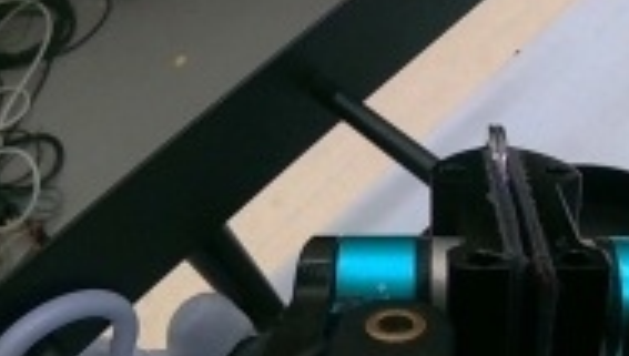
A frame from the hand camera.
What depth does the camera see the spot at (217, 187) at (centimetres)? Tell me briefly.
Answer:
In camera coordinates, the spot at (217, 187) has a depth of 13.9 centimetres.
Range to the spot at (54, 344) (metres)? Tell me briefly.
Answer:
Along the camera's viewing axis, the spot at (54, 344) is 0.129 metres out.
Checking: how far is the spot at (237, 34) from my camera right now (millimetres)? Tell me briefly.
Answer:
The depth of the spot at (237, 34) is 1376 millimetres.
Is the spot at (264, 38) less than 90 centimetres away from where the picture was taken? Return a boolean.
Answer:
false
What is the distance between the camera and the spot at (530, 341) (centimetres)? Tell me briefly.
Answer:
Measured from the camera, the spot at (530, 341) is 8.0 centimetres away.
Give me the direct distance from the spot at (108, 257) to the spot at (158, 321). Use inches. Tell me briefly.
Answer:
Measured in 3D, the distance from the spot at (108, 257) to the spot at (158, 321) is 9.0 inches.
